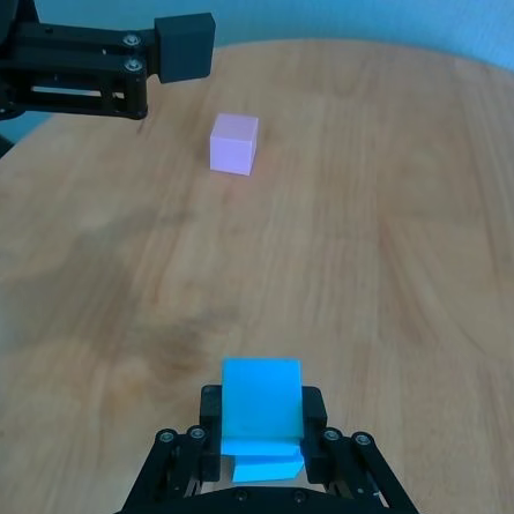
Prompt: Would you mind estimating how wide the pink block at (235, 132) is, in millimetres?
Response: 32

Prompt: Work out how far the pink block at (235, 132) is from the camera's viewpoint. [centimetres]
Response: 32

